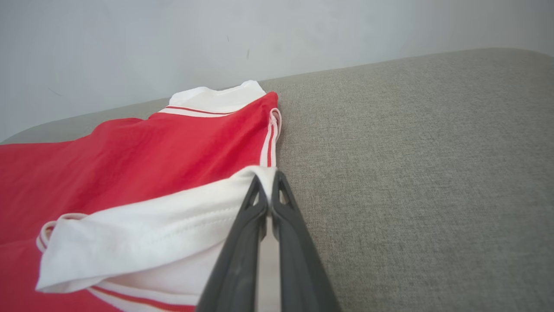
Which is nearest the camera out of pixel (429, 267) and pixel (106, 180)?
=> Pixel (429, 267).
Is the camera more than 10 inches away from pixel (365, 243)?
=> No.
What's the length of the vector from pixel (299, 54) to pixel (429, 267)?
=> 16.6 inches.
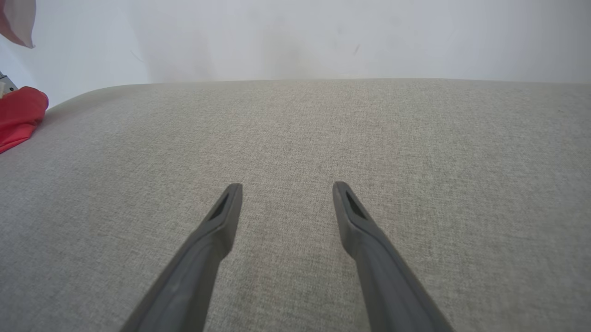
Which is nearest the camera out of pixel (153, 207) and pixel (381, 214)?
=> Pixel (381, 214).
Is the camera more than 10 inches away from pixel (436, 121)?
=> No.
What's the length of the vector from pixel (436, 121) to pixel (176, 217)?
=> 8.2 inches.
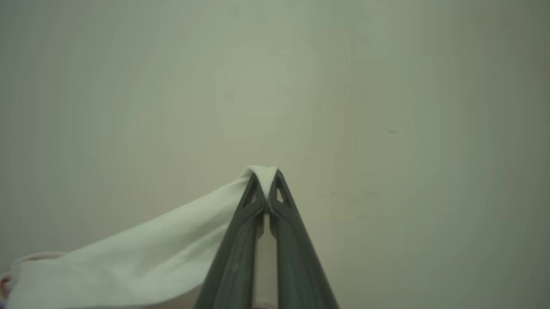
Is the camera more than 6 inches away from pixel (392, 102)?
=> Yes.
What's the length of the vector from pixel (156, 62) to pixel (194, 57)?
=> 2.6 inches.
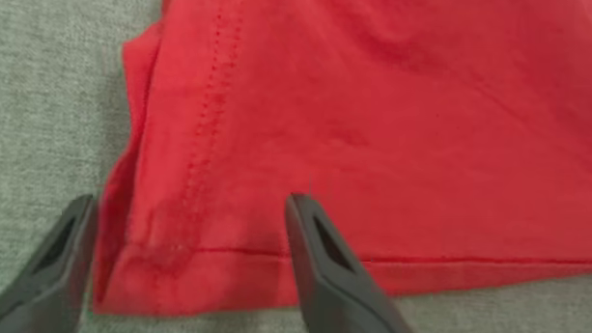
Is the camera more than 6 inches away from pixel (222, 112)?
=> No.
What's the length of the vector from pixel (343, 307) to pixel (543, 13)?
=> 6.7 inches.
